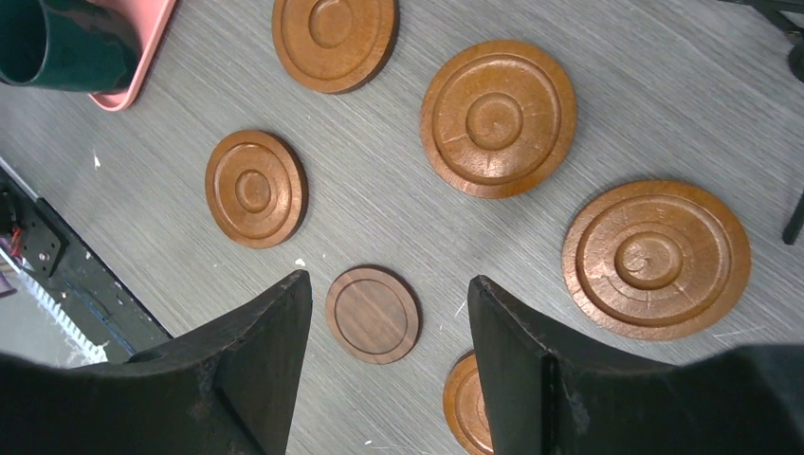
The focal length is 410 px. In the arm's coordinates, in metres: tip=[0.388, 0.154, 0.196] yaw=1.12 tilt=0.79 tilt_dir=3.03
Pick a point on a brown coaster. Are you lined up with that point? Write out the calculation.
Brown coaster: at (657, 250)
Spot straight below the gripper: (468, 224)
Error right in the image ~ 0.129 m
Error up in the image ~ -0.011 m
Image right, in the arm's axes = (cos(yaw), sin(yaw)) = (cos(1.12), sin(1.12)) = (0.436, 0.900)
Image up, in the arm's axes = (-sin(yaw), cos(yaw)) = (-0.900, 0.436)
Move = error right * image right + error up * image up = 0.129 * (0.436, 0.900) + (-0.011) * (-0.900, 0.436) = (0.066, 0.111) m
New position = tip + move = (0.388, 0.154) + (0.066, 0.111) = (0.454, 0.265) m
Distance to move = sqrt(0.066**2 + 0.111**2) = 0.129 m
Lined up (within 0.02 m)? 0.129 >= 0.02, so no
